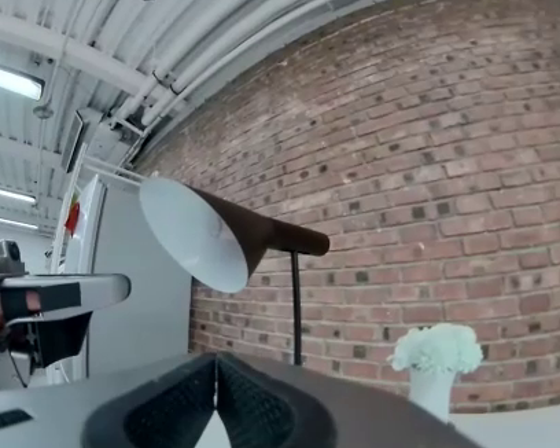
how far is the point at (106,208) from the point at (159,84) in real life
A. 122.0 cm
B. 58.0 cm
A
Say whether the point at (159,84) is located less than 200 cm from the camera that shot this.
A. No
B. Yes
B
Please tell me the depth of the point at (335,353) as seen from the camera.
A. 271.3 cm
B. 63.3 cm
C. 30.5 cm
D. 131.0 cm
B
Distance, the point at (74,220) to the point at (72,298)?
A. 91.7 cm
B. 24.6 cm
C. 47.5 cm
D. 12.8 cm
A
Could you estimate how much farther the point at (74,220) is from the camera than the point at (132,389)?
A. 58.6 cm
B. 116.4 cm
A
